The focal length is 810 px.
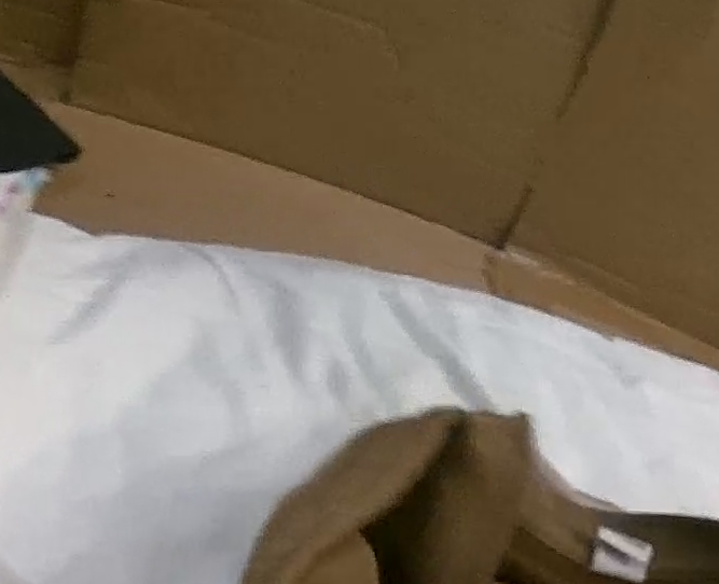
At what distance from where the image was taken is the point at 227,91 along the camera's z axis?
480mm

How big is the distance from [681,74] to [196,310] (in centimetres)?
31.3

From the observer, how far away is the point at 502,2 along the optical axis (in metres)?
0.431

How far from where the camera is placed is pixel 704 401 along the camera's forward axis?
0.463 metres

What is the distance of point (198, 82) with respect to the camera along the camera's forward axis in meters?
0.479

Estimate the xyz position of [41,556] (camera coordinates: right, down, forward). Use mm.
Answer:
(-104, 84, 235)

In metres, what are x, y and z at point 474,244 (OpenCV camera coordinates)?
(0.075, -0.033, 0.520)

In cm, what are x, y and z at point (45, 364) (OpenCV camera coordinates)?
(-12.1, 2.5, 29.3)

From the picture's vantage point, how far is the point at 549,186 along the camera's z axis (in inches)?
19.38

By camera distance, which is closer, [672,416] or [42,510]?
[42,510]

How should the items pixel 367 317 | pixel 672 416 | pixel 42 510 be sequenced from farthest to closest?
pixel 672 416 > pixel 367 317 > pixel 42 510

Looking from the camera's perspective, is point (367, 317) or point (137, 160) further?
point (137, 160)

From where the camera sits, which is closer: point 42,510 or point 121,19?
point 42,510

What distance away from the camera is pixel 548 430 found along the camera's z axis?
0.381m

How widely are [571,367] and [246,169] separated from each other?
23.0 centimetres

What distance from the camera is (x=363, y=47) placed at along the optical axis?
17.95 inches

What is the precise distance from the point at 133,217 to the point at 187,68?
0.110 metres

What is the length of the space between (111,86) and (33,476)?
0.304 m

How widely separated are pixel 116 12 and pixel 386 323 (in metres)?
0.254

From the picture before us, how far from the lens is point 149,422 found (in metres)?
0.296

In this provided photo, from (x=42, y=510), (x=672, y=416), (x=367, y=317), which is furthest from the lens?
(x=672, y=416)

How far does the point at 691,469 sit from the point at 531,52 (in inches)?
9.79

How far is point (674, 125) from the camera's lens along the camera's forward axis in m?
0.455
